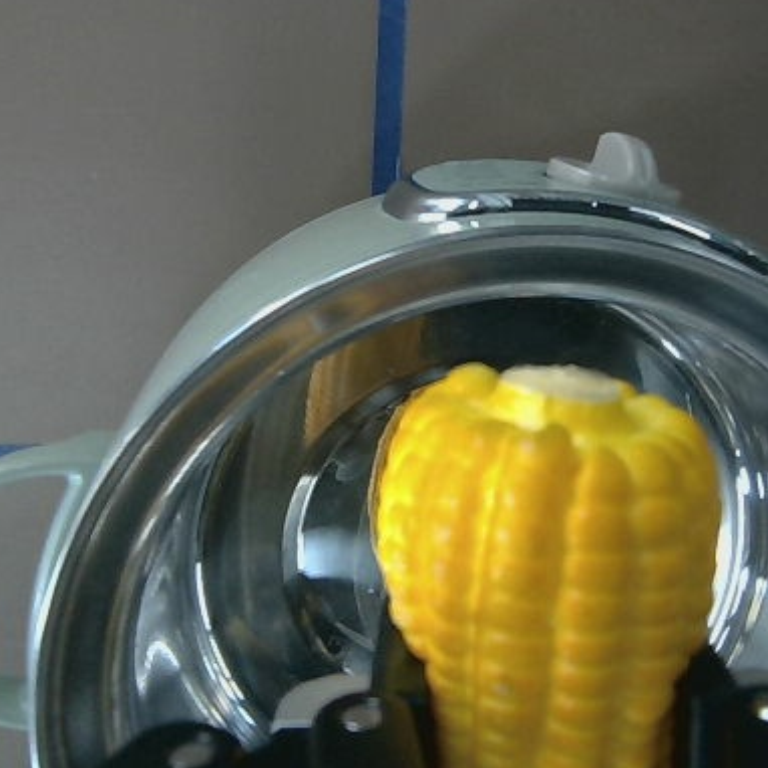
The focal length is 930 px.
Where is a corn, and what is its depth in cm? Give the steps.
Location: (545, 495)
Opposite edges: (382, 569), (712, 569)
Size in the image = 712 - 382 = 330 px
Real size ~ 4.3 cm
Depth = focal length * real size / size in the image = 930 * 4.3 / 330 = 12.1 cm
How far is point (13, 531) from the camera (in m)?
0.35
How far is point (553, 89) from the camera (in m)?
0.34
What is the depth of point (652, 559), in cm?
11.6
